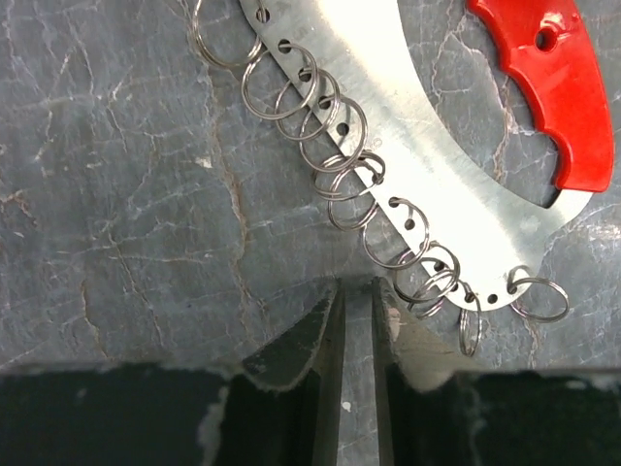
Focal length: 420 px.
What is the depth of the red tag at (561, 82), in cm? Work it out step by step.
Real size ~ 2.7 cm
Opposite edges: (526, 100), (598, 64)
Apparent size = sqrt((598 - 526)**2 + (100 - 64)**2) = 80 px
Depth = focal length * real size / apparent size = 420 * 2.7 / 80 = 14.2 cm
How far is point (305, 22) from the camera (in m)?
0.13
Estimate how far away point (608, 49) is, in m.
0.14
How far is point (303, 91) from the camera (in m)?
0.13
